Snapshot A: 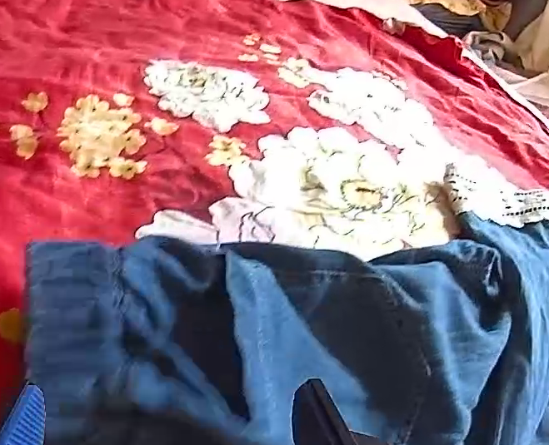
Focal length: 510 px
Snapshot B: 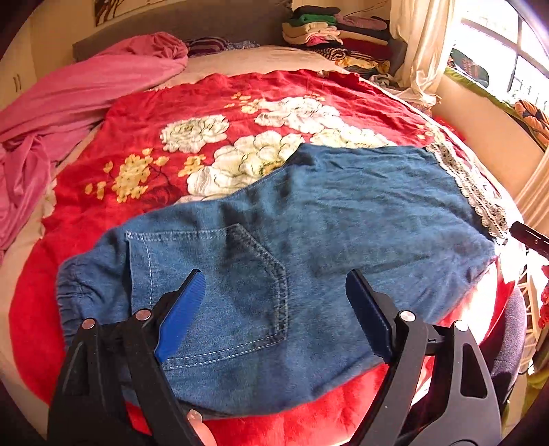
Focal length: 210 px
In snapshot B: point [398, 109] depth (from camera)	40.2 cm
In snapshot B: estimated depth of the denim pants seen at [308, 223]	16.8 cm
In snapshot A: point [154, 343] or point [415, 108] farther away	Point [415, 108]
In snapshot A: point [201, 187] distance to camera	33.3 cm
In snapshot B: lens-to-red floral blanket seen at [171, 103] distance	41.5 cm
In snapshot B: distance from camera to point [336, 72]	53.9 cm
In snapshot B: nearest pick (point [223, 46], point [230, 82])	Point [230, 82]
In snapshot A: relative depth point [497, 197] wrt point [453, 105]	-19.2 cm
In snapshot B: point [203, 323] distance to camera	12.1 cm
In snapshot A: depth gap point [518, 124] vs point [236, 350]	43.3 cm
